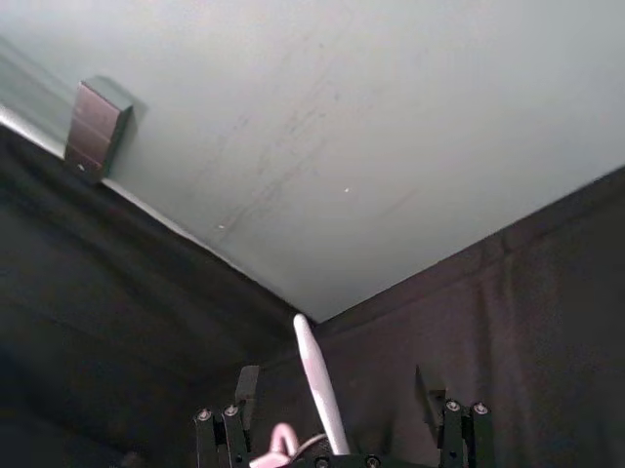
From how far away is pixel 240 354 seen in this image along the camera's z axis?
41.11 inches

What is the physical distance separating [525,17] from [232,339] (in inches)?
36.74

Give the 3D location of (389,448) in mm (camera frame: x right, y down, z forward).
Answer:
(69, 192, 341)

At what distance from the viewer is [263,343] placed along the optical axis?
107.2 centimetres

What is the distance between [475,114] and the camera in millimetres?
622

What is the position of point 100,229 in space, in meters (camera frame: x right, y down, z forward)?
(-0.519, -0.012, 0.937)

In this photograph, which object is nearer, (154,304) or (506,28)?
(506,28)

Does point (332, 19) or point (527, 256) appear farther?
point (332, 19)

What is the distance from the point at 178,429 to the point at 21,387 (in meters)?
0.334

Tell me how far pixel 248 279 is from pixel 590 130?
2.635 ft

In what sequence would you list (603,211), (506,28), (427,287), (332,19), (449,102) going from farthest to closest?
1. (449,102)
2. (332,19)
3. (506,28)
4. (427,287)
5. (603,211)

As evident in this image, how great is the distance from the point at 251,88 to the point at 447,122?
0.349 meters

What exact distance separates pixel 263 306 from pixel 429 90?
68.4 cm

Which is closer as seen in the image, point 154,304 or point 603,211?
point 603,211

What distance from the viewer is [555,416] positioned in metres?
0.248

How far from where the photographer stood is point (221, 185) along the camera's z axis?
87.0 centimetres

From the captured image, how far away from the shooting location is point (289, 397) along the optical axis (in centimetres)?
52.5

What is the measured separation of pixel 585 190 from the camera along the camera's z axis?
32.5 centimetres

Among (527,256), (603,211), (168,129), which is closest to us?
(603,211)

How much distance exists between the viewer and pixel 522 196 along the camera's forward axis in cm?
69.6

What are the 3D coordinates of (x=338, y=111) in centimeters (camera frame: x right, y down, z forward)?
(4.7, -21.8, 68.0)

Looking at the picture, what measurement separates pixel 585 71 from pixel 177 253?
2.960 feet

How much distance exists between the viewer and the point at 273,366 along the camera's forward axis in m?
0.615
